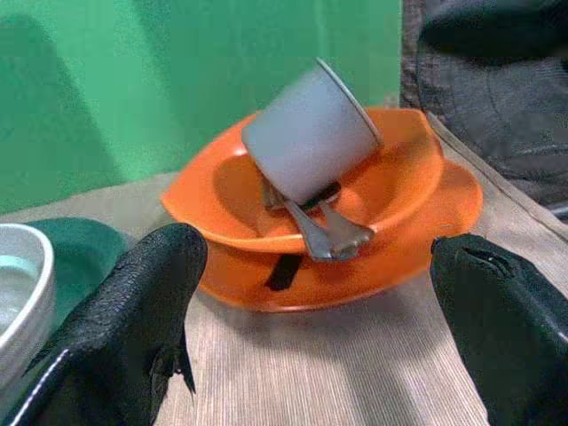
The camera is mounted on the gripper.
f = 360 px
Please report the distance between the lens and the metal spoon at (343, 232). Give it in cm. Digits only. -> 16.8
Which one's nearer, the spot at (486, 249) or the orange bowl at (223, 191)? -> spot at (486, 249)
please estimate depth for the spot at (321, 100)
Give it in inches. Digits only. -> 9.3
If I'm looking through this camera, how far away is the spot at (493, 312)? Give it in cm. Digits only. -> 7.3
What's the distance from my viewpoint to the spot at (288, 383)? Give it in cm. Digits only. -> 18.4
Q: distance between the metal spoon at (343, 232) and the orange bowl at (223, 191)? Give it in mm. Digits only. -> 132
